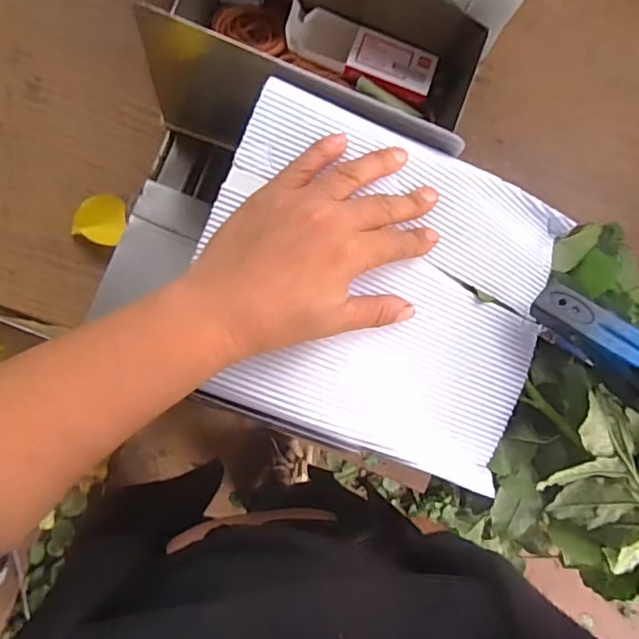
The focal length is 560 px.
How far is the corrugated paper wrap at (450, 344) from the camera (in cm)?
32.0
